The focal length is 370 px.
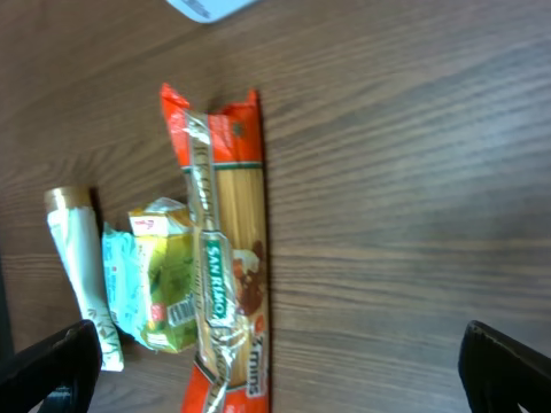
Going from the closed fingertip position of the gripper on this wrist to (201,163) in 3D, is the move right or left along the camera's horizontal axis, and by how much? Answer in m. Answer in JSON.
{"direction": "left", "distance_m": 0.058}

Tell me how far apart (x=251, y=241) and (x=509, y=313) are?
7.42 inches

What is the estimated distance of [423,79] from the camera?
0.259m

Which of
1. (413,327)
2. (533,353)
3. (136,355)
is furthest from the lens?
(136,355)

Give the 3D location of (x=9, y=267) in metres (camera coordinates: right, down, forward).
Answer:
(-0.405, 0.094, 0.566)

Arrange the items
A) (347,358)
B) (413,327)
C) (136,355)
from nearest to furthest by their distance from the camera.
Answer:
1. (413,327)
2. (347,358)
3. (136,355)

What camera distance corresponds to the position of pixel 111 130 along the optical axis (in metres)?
0.428

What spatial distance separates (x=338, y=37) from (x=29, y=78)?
44.9cm

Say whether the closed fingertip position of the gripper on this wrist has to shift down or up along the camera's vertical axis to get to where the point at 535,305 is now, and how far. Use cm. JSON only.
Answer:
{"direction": "down", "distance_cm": 2.9}

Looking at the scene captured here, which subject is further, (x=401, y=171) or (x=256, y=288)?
(x=256, y=288)

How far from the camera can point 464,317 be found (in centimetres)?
25.5

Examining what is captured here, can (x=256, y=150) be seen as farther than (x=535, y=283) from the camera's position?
Yes

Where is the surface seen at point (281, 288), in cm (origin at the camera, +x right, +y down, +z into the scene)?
(0.6, 7.2, 32.7)

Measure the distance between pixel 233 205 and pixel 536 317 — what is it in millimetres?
221

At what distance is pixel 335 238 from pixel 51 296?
42.8 cm

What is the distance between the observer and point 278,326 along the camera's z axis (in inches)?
13.01

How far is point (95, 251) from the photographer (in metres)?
0.419

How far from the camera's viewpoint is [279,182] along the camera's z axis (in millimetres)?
321

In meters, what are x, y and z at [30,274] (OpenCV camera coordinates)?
(-0.354, 0.099, 0.536)

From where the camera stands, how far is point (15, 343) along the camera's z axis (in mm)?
569

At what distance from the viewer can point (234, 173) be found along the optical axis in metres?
0.297

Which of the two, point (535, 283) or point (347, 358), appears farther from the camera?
point (347, 358)

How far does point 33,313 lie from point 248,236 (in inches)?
16.63

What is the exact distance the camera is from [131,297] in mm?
391

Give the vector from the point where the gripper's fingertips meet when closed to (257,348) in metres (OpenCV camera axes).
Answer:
(-0.015, 0.085, 0.218)

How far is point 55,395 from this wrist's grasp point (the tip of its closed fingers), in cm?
5.0
